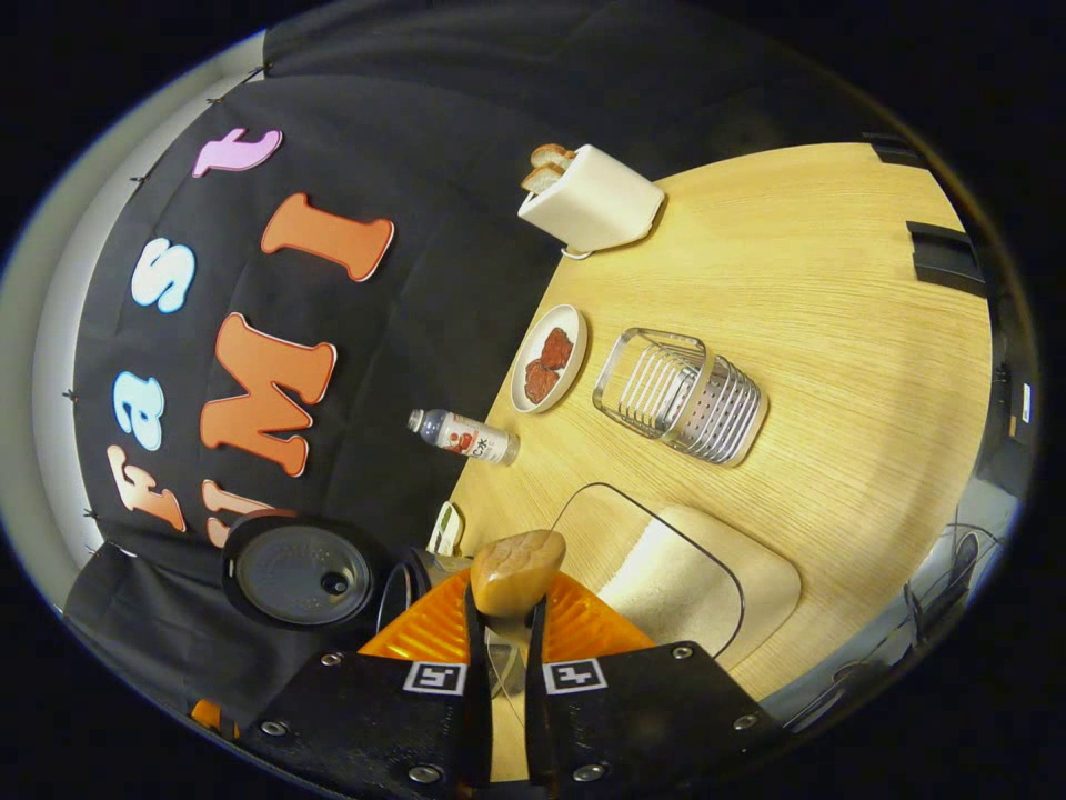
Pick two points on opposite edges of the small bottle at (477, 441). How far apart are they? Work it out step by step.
Actual span ≈ 19.2 cm
Edge pixels: (409, 418), (516, 454)
Span in the image = sqrt((516 - 409)^2 + (454 - 418)^2) = 113 px
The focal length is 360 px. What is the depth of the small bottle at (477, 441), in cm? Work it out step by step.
Distance = focal length * actual span / span in the image = 360 * 19.2 / 113 = 61.2 cm
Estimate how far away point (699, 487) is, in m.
0.26
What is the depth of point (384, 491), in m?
0.86
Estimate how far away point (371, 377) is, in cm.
76.1
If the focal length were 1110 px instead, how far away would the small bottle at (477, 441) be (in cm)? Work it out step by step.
Distance = focal length * actual span / span in the image = 1110 * 19.2 / 113 = 188.6 cm
